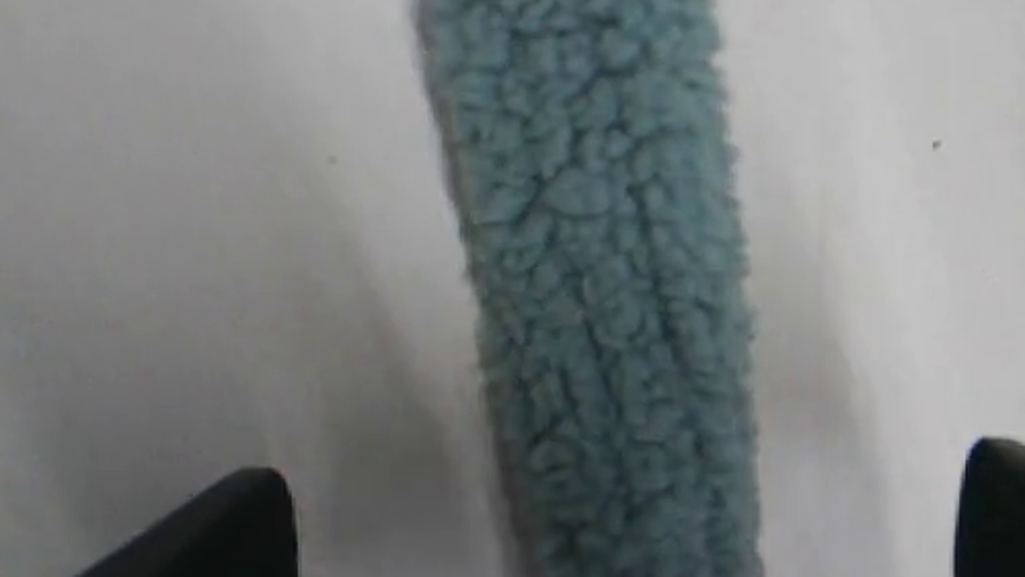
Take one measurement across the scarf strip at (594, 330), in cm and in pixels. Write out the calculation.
Actual span ≈ 3.4 cm
Edge pixels: (478, 350), (746, 306)
Span in pixels = √((746 − 478)² + (350 − 306)²) = 272 px
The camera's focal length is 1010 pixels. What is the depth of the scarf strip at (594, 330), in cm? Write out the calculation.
Distance = focal length × actual span / span in pixels = 1010 × 3.4 / 272 = 12.6 cm
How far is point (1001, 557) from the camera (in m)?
0.11
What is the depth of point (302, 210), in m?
0.12
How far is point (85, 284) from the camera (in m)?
0.12
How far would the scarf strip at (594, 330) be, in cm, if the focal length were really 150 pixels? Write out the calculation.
Distance = focal length × actual span / span in pixels = 150 × 3.4 / 272 = 1.9 cm
